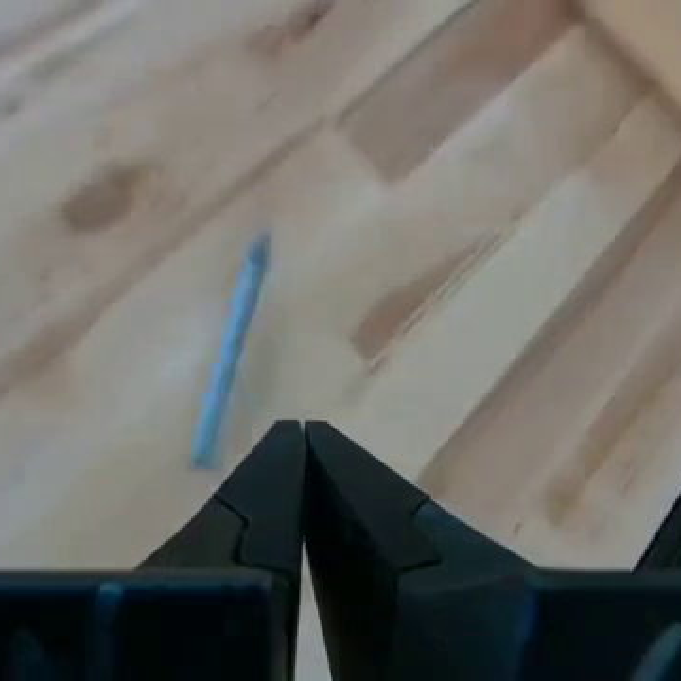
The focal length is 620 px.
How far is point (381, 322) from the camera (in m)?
0.24
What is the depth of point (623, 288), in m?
0.28
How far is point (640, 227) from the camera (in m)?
0.30
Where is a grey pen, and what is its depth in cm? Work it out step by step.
Position in the image: (231, 354)
Edge pixels: (201, 468), (259, 234)
Size in the image = sqrt((259 - 201)**2 + (468 - 234)**2) = 241 px
True size ~ 9.1 cm
Depth = focal length * true size / size in the image = 620 * 9.1 / 241 = 23.4 cm
